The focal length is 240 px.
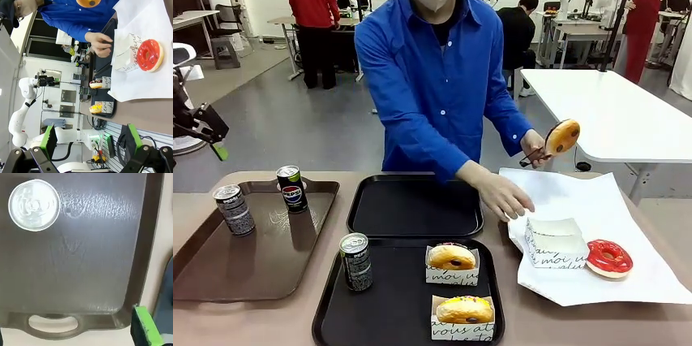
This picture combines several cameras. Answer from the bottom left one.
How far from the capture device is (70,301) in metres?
0.404

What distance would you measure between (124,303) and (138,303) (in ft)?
0.093

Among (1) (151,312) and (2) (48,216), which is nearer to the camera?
(2) (48,216)

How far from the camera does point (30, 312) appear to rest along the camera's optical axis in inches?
15.48

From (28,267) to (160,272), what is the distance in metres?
0.239

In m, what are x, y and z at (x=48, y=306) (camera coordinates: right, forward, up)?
(-0.063, 0.397, -0.080)

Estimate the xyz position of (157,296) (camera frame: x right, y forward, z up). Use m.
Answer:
(0.140, 0.451, -0.072)

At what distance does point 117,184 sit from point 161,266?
173mm

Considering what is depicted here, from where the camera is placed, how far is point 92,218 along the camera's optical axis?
0.368 m

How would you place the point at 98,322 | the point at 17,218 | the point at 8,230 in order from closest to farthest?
the point at 17,218
the point at 8,230
the point at 98,322

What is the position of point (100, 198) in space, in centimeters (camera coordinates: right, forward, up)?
(2.2, 36.1, 9.3)

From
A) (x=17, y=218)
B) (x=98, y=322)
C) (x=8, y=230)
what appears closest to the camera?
(x=17, y=218)

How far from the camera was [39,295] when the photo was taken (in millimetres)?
387

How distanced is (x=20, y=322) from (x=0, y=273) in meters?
0.089

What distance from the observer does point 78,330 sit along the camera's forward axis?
1.309 feet

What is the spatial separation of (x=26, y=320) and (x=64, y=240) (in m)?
0.149

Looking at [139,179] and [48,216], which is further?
[139,179]

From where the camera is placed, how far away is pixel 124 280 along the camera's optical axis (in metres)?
0.417

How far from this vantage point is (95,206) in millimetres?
363

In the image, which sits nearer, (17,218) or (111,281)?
(17,218)

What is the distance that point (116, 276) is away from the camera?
0.410 metres

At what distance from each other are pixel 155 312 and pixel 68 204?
0.885 feet

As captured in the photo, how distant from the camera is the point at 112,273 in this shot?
407 mm
